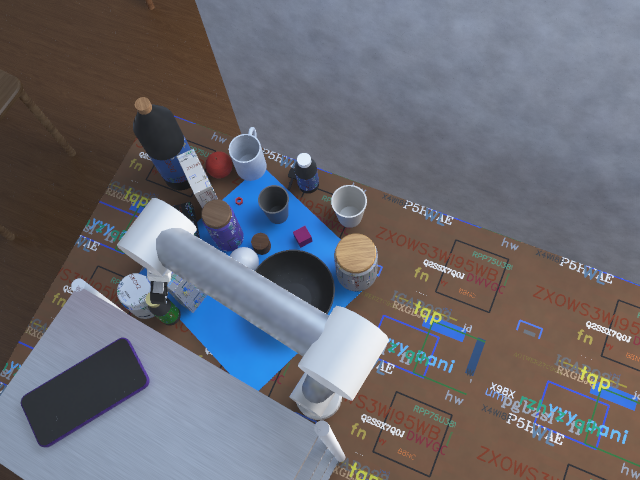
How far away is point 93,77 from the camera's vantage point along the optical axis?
2747mm

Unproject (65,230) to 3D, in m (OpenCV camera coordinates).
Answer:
(-0.918, -0.034, 2.525)

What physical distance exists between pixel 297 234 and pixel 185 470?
77.7cm

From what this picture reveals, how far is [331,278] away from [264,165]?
33.4 centimetres

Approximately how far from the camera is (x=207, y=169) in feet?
5.278

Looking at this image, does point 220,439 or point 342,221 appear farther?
point 342,221

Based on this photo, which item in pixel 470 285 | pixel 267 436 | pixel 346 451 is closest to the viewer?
pixel 267 436

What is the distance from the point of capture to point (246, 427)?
84.4 cm

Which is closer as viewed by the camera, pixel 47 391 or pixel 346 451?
pixel 47 391

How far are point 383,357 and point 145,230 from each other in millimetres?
724

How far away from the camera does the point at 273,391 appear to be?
1463 millimetres

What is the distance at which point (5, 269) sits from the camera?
248.7 centimetres

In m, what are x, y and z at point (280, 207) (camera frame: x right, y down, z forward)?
(-0.090, -0.074, 1.600)

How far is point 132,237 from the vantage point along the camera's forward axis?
899 mm

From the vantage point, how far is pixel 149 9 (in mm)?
2843

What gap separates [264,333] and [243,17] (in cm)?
78.6

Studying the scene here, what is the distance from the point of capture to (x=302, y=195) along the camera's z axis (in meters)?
1.615
